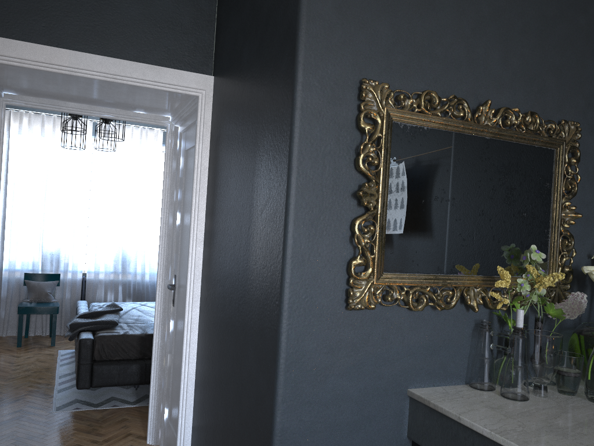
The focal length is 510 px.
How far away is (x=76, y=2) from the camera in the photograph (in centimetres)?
241

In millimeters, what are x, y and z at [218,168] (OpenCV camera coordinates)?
(-371, -300, 2446)

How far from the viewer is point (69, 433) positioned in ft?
11.8

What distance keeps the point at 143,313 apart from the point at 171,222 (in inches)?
72.1

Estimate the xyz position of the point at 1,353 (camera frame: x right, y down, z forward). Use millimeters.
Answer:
(-3189, 1317, 5550)

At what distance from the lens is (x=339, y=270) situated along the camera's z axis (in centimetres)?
171

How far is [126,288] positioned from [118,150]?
183cm

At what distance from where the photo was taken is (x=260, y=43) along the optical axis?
1.99m

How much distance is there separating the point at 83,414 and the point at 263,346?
287cm

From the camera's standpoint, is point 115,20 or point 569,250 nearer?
point 569,250

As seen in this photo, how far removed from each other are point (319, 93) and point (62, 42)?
1.43 metres

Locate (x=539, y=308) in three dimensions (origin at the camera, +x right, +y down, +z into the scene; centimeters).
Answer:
(93, 30, 197)

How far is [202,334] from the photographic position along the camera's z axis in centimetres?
255

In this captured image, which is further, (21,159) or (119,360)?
(21,159)

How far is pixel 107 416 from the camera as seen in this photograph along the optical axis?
396 centimetres

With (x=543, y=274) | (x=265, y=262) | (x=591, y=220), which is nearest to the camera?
(x=265, y=262)

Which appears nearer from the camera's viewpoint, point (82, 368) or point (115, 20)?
point (115, 20)

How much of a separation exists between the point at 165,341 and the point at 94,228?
373cm

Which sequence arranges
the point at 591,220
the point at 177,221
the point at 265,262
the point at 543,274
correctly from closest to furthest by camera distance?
the point at 265,262
the point at 543,274
the point at 591,220
the point at 177,221

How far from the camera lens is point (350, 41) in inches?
67.3

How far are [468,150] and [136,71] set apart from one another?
160cm

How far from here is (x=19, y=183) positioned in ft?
20.7

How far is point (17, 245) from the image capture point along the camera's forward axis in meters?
6.36
